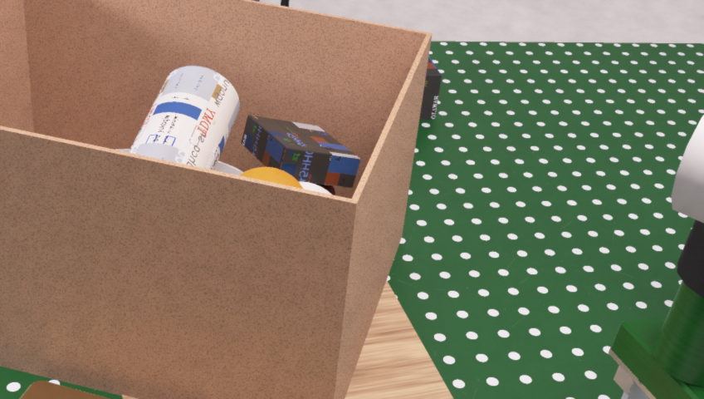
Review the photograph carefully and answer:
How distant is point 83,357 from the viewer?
31.12 inches

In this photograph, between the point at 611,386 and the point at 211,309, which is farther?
the point at 611,386

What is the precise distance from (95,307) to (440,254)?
0.372 meters

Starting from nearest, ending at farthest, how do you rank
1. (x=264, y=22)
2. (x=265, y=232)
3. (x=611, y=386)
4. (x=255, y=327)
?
1. (x=265, y=232)
2. (x=255, y=327)
3. (x=611, y=386)
4. (x=264, y=22)

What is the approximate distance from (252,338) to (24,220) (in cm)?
18.4

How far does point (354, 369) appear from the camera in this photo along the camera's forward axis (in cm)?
84.6

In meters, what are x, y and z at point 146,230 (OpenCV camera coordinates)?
(-0.143, 0.022, 0.713)

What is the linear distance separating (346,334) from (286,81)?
1.007 feet

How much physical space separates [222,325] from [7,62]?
40.3 centimetres

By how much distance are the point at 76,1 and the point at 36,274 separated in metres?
0.327

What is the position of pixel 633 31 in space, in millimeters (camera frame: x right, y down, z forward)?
(1026, -612, 3723)

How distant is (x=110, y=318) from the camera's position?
0.763 m

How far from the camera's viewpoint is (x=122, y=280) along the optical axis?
2.432 ft

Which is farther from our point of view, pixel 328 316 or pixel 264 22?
pixel 264 22

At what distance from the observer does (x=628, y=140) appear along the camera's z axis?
4.106 feet

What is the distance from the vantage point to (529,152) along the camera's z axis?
120.2 centimetres

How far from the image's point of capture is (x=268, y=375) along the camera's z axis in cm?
75.5

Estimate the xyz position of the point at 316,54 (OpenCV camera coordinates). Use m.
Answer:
(-0.033, -0.134, 0.943)

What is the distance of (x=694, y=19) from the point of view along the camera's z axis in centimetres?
388.4

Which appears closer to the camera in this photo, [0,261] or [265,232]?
[265,232]

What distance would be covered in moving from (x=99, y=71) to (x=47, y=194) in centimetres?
31.7

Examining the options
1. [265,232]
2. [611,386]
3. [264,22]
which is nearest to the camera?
[265,232]

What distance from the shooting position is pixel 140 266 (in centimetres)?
73.0
